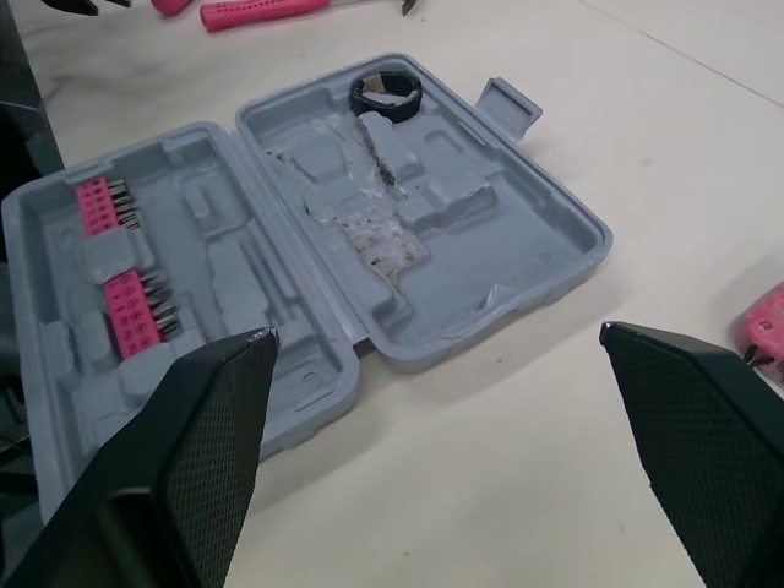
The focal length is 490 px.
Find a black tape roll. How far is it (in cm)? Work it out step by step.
Location: (385, 82)
Opposite edges: (351, 88), (421, 102)
Span in pixels = sqrt((421 - 351)^2 + (102 - 88)^2) = 71 px
Actual span ≈ 4.6 cm
Distance = focal length * actual span / span in pixels = 490 * 4.6 / 71 = 31.7 cm
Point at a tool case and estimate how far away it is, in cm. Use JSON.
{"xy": [325, 226], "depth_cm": 24.9}
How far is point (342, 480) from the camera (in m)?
0.179
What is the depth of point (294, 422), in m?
0.179
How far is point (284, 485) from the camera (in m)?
0.179
